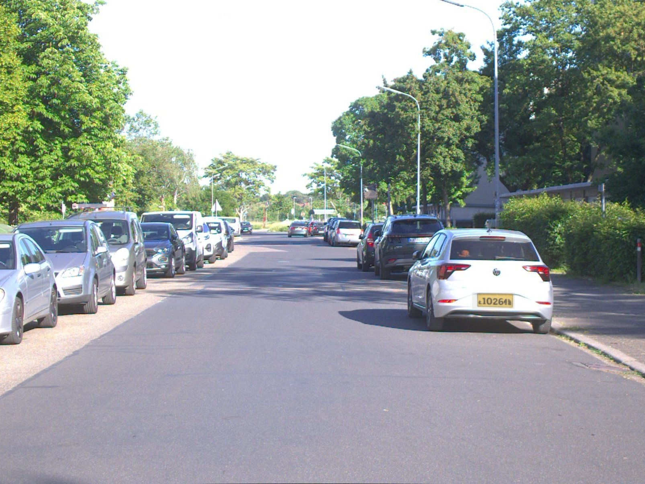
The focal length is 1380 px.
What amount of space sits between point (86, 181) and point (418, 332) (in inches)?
1227

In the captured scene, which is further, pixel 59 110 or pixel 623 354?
pixel 59 110

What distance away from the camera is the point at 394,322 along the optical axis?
808 inches

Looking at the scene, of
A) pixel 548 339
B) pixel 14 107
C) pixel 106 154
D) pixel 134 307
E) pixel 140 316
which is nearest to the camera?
pixel 548 339

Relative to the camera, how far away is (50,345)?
17.4m

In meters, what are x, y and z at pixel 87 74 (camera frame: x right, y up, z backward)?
(-8.09, 5.72, -47.40)

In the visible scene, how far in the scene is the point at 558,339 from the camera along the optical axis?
1870cm

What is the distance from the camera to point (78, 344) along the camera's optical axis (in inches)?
682

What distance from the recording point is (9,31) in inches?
1610

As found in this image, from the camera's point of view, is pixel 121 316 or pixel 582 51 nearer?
pixel 121 316

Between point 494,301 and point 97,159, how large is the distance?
104ft

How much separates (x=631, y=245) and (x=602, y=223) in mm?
2914

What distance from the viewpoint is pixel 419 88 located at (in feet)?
259

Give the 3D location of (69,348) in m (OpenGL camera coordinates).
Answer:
(-3.06, -1.28, -16.71)

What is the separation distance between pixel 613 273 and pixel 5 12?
65.8ft

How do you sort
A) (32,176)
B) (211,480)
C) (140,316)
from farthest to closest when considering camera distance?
(32,176) > (140,316) > (211,480)

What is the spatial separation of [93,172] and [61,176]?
4.04 feet

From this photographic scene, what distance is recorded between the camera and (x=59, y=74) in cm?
4895

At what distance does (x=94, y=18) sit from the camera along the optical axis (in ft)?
156

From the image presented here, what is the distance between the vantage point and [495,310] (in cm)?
1868

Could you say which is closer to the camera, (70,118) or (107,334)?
(107,334)

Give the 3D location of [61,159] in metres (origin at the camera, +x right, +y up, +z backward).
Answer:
(-9.19, 2.90, -48.54)

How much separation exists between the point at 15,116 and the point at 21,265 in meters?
23.3
